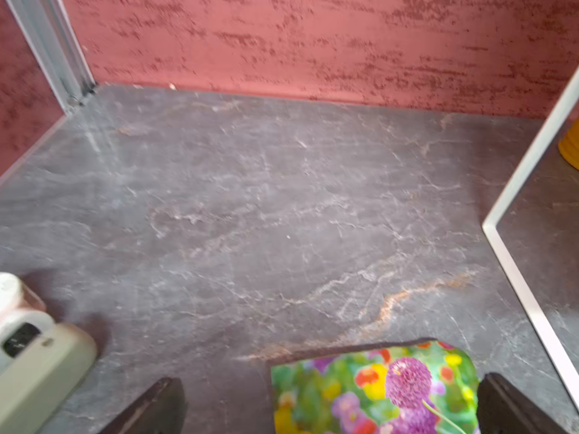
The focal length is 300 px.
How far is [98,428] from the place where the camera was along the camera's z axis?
0.17 metres

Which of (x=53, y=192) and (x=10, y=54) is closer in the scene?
(x=53, y=192)

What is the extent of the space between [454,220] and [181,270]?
226 millimetres

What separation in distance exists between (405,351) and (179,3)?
0.41m

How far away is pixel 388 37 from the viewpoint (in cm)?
37.0

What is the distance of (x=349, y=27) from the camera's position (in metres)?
0.37

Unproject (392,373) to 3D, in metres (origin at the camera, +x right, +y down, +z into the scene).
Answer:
(0.059, 0.083, 0.167)

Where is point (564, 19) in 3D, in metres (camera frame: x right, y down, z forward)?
(0.338, -0.228, 0.334)

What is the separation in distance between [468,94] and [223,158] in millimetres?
352

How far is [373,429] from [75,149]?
33.3 cm

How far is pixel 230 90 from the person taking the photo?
438mm

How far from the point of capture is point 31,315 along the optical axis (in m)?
0.18

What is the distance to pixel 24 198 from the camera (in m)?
0.27

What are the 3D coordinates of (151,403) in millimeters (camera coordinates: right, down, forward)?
(-35, 46, 86)

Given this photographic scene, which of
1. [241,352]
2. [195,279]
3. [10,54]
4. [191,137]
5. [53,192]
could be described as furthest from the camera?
[10,54]

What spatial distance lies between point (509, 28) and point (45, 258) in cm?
51.6

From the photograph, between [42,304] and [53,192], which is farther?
[53,192]

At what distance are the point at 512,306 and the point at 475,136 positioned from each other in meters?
0.22

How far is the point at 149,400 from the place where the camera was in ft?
0.28

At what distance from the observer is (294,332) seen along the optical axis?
19.4 cm

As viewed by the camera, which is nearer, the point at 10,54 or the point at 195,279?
the point at 195,279

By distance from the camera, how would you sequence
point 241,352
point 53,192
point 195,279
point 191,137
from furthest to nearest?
point 191,137 → point 53,192 → point 195,279 → point 241,352

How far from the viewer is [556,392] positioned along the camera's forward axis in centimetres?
16.5
